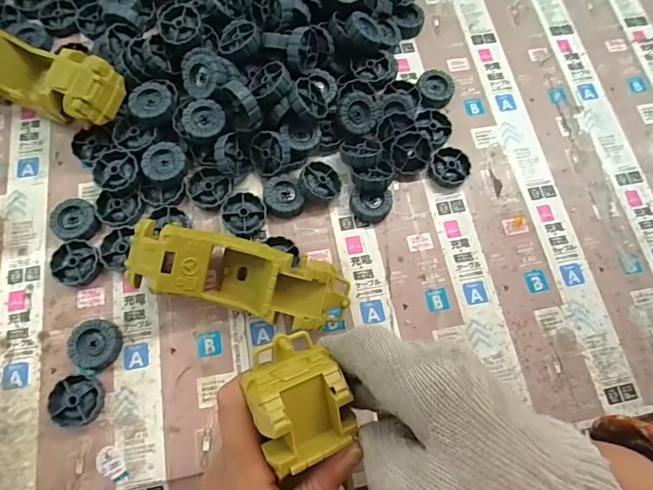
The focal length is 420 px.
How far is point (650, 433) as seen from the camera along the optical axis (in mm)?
236

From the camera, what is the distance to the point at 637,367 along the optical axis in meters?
0.361

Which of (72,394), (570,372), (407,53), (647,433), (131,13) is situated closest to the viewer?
(647,433)

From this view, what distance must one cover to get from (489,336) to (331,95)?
10.51 inches

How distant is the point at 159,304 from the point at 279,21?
0.906ft

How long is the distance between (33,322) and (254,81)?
0.284 metres

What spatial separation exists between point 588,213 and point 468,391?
29.2cm

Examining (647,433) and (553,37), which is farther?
(553,37)

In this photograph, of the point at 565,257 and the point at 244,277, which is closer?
the point at 244,277

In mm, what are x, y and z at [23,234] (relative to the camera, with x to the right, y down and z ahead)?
(-271, -9, 374)

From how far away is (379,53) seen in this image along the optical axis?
0.424 meters

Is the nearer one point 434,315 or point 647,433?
point 647,433

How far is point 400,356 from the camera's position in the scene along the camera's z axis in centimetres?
21.3

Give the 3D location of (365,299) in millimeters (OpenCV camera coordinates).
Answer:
(34, 47, 366)

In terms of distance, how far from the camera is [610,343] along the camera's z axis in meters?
0.365

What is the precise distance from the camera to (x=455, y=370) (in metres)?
0.204

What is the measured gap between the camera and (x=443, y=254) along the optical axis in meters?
0.386

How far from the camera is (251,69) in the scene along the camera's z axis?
395mm

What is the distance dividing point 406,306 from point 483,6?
36.2cm

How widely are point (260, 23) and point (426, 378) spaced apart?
0.357m

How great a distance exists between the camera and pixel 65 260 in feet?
1.168

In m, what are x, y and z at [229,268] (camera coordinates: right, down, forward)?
(-0.081, 0.020, 0.349)

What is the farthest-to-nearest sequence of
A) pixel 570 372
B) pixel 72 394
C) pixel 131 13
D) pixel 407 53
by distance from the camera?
pixel 407 53 > pixel 131 13 > pixel 570 372 > pixel 72 394
